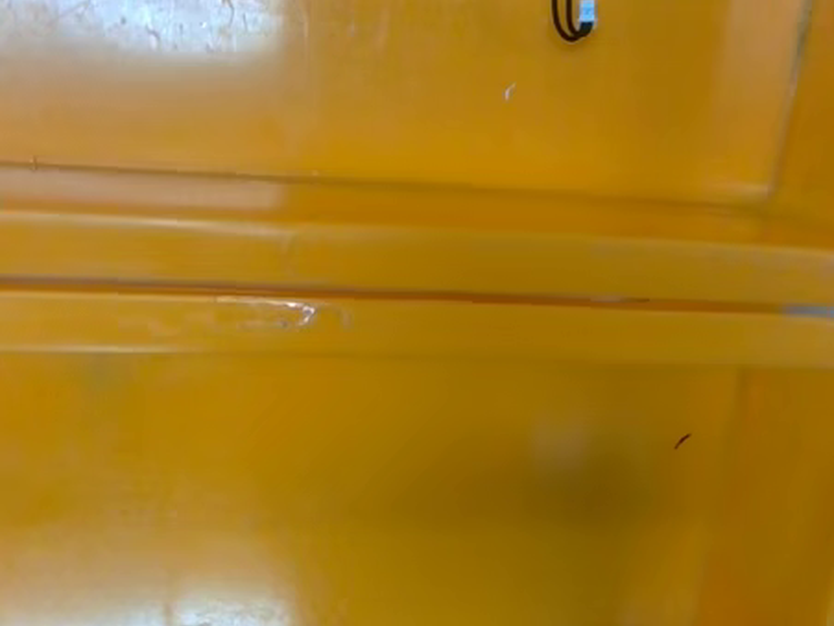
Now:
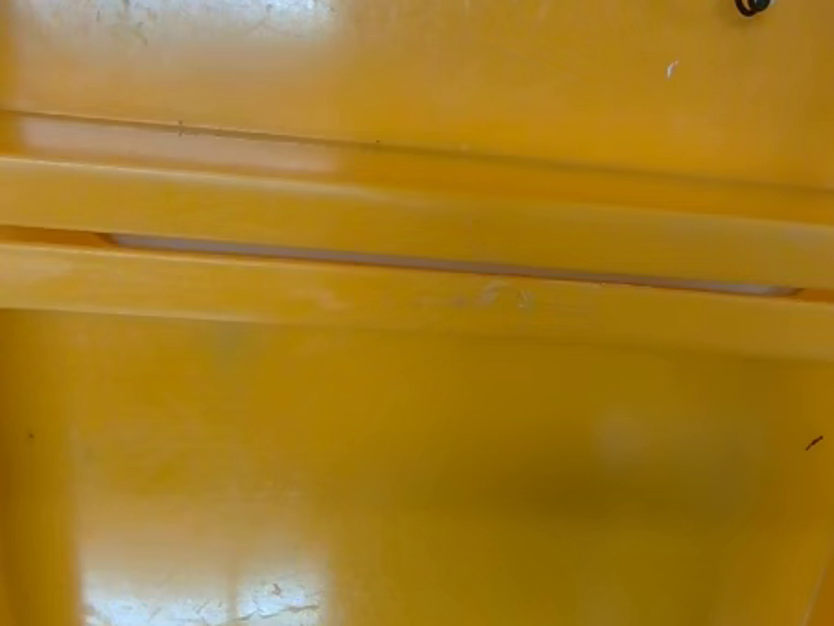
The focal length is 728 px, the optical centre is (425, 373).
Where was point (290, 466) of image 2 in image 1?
[171, 487]
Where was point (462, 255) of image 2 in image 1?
[285, 278]
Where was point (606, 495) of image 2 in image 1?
[485, 500]
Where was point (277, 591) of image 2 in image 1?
[169, 612]
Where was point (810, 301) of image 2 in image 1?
[625, 307]
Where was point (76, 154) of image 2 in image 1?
out of view
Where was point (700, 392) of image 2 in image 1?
[566, 396]
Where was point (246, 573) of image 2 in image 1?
[136, 595]
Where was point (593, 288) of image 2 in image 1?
[414, 304]
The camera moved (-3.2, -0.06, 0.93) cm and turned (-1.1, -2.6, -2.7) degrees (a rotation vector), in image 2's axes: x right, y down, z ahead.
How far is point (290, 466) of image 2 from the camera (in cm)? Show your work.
Match in image 1: (171, 487)
Lens distortion: small
Corrected for the turn = (171, 487) rotated by (1.1, 2.6, 2.7) degrees = (203, 460)
Shift in x = 203 - 290 = -87 px
Pixels from centre = 203 - 425 = -222 px
Depth = (focal length · move right - pixels from centre · move ahead) / shift = (728 · (-3.2) - (-222) · 0.93) / (-87) = (-2329.6 - (-206.46)) / (-87) = -2123.14 / (-87) = 24.4 cm
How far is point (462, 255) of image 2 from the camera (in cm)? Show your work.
Match in image 1: (285, 278)
Lens distortion: small
Corrected for the turn = (285, 278) rotated by (1.1, 2.6, 2.7) degrees = (324, 259)
Shift in x = 324 - 462 = -138 px
Pixels from centre = 324 - 425 = -101 px
Depth = (focal length · move right - pixels from centre · move ahead) / shift = (728 · (-3.2) - (-101) · 0.93) / (-138) = (-2329.6 - (-93.93)) / (-138) = -2235.67 / (-138) = 16.2 cm
